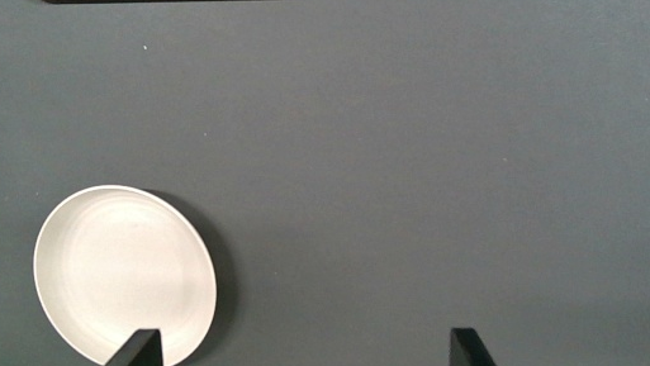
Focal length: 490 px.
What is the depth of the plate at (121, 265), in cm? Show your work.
Physical size ≈ 19.1 cm
Edge pixels: (35, 270), (214, 281)
Apparent size = √((214 − 35)² + (281 − 270)²) = 179 px
Depth = focal length × physical size / apparent size = 490 × 19.1 / 179 = 52.3 cm
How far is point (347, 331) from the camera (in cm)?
48.9
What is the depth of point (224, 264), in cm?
49.7
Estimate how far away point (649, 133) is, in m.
0.416
